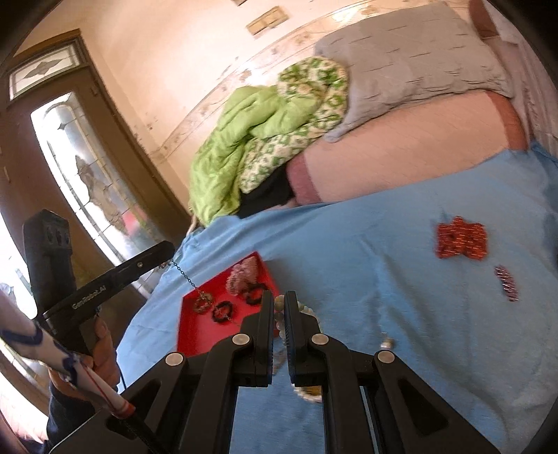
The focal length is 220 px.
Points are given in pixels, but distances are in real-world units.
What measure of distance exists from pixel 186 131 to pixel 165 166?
32.3 cm

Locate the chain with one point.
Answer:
(186, 277)

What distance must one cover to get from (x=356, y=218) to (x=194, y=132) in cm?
98.7

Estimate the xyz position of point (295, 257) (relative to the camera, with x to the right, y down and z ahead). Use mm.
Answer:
(44, 37, 478)

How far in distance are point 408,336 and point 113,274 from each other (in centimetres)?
31.2

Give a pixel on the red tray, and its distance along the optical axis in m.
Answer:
(195,324), 0.445 m

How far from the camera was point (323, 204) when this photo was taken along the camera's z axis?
0.63m

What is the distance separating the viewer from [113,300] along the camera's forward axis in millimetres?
859

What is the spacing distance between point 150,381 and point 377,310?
0.29 m

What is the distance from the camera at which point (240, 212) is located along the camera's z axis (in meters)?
0.81

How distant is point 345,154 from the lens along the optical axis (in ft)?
1.76

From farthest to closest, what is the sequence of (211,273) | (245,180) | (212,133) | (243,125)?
1. (212,133)
2. (245,180)
3. (243,125)
4. (211,273)

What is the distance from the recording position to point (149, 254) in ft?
0.58

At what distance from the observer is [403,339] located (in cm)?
20.6

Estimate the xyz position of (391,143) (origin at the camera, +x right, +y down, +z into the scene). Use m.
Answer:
(0.302, -0.253, 0.458)

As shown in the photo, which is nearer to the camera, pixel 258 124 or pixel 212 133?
pixel 258 124

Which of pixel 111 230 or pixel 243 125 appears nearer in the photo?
pixel 243 125

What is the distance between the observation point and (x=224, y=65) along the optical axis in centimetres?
70.5

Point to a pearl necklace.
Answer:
(279, 310)

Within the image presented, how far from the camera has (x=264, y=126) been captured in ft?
2.10
